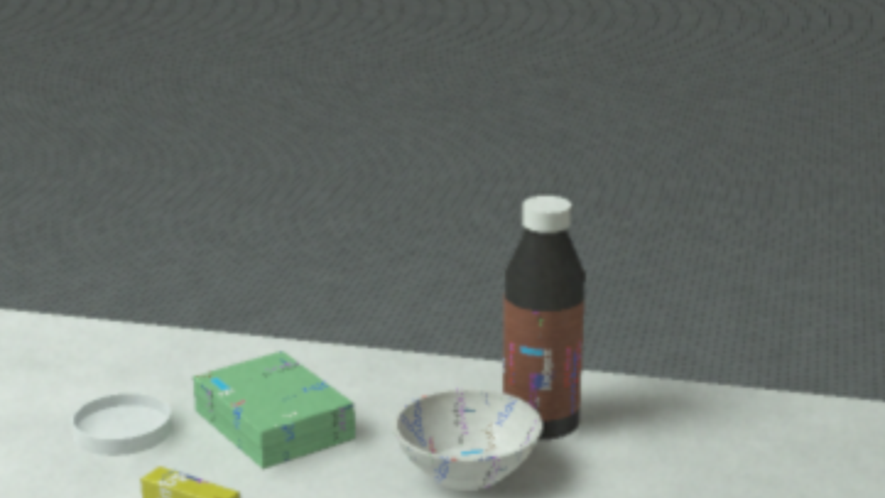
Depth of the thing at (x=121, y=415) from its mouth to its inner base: 0.009 m
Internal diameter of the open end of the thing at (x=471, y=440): 0.088 m
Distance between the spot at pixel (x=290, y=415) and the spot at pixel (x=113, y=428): 0.128 m
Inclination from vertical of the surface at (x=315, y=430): 1 degree
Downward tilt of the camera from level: 22 degrees
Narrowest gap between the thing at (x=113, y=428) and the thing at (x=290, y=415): 0.020 m
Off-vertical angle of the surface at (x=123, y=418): 89 degrees
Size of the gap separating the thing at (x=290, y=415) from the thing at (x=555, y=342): 0.101 m
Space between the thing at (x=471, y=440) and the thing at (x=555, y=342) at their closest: 0.014 m
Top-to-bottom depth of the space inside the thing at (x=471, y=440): 0.031 m
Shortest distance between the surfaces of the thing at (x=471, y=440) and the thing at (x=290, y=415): 0.040 m
